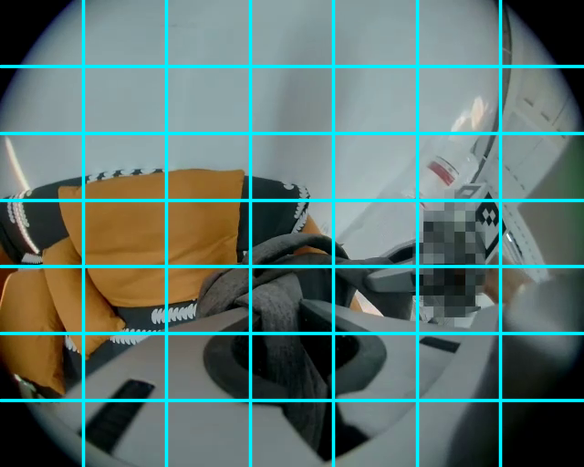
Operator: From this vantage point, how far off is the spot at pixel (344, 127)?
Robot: 40.0 cm.
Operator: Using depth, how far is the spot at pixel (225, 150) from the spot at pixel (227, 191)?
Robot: 13.9 cm.
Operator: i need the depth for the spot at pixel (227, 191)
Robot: 32.0 cm.
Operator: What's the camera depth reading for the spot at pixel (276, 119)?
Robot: 32.3 cm.
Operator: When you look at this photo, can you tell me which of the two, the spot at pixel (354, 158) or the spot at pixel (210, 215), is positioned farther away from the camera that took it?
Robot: The spot at pixel (354, 158).
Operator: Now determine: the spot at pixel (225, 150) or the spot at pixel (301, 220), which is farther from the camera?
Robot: The spot at pixel (301, 220).
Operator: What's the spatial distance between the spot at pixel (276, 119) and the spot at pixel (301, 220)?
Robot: 38.2 cm.
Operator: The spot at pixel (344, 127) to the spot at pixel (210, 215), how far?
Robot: 51.8 cm.
